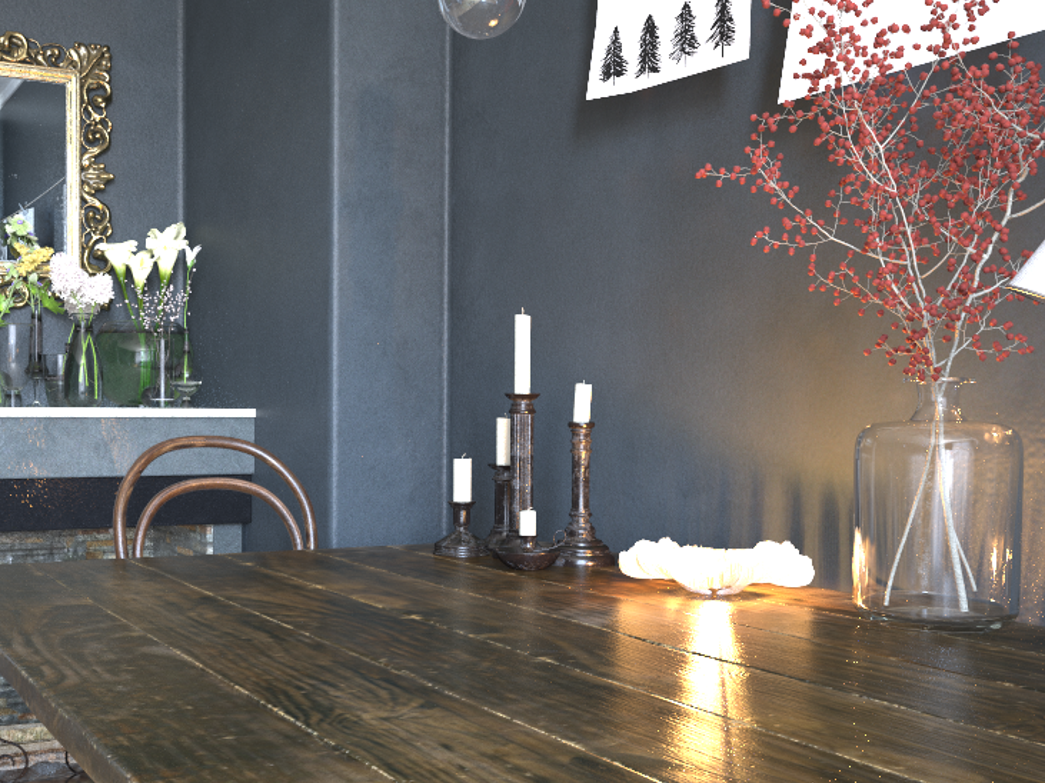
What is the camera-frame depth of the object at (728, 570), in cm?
171.8
